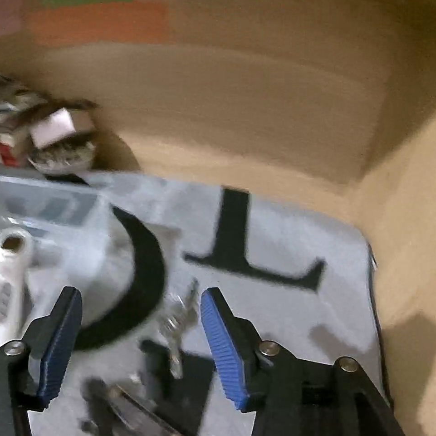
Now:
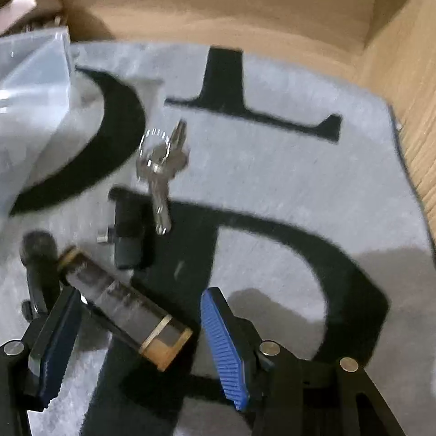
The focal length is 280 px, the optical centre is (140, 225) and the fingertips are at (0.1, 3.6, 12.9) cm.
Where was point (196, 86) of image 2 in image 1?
[207, 240]
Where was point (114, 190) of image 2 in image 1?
[143, 342]
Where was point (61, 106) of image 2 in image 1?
[98, 250]
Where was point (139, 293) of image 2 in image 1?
[158, 418]
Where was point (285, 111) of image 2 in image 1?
[278, 263]
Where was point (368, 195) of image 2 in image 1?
[336, 339]
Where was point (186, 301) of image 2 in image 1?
[190, 426]
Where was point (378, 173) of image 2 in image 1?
[348, 316]
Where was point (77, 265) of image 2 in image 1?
[117, 396]
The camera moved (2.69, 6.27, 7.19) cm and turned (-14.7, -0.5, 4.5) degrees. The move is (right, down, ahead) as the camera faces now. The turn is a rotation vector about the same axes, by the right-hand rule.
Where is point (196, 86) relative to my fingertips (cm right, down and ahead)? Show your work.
Match in image 1: (207, 240)
Lens distortion: too large to triangulate
Depth by eye ≈ 24.5 cm
Right of the camera ≈ 5.4 cm
Down from the camera ≈ -13.6 cm
From the fingertips = (right, down, depth) - fingertips = (5.4, -13.6, 24.5) - (0.1, 3.6, 12.9) = (5.3, -17.2, 11.6) cm
Is that point where the fingertips would close? no
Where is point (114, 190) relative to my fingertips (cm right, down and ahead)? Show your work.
Match in image 1: (143, 342)
Lens distortion: too large to triangulate
Depth by eye ≈ 18.0 cm
Right of the camera = (x - centre x) · depth / focal length = (114 - 140) · 18.0 / 280 = -1.7 cm
Down from the camera = (y - centre y) · depth / focal length = (190 - 225) · 18.0 / 280 = -2.2 cm
From the fingertips = (right, down, depth) - fingertips = (-1.7, -2.2, 18.0) - (0.1, 3.6, 12.9) = (-1.8, -5.8, 5.1) cm
Is that point where the fingertips would close? no
